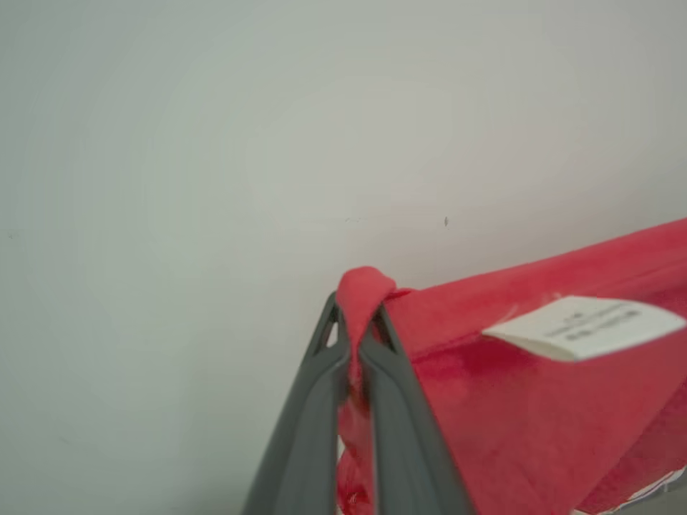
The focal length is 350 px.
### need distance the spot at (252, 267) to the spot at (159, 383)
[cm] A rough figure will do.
Roughly 18 centimeters

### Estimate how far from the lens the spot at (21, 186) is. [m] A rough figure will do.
Roughly 0.27 meters

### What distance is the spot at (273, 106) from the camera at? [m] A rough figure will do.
Roughly 0.24 meters

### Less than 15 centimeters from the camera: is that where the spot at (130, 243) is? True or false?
False

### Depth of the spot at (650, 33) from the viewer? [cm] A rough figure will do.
Roughly 26 centimeters

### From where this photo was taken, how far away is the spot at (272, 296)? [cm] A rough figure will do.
Roughly 32 centimeters

